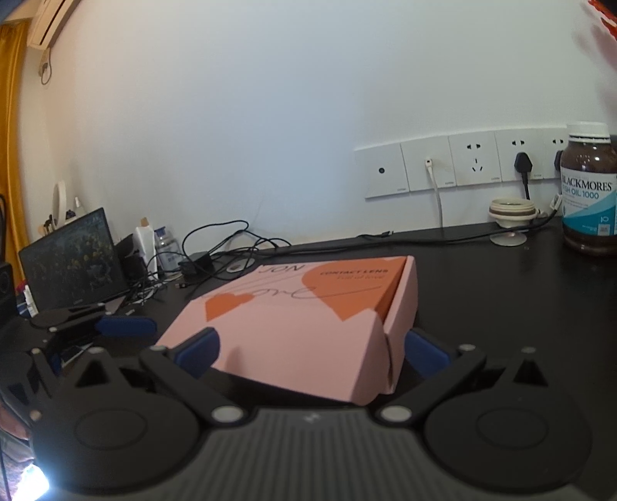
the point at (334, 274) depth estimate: 8.6 inches.
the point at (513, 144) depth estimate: 13.9 inches.
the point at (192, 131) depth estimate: 23.4 inches.
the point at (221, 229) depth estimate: 26.3 inches.
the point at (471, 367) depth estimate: 2.9 inches.
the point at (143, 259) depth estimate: 28.9 inches.
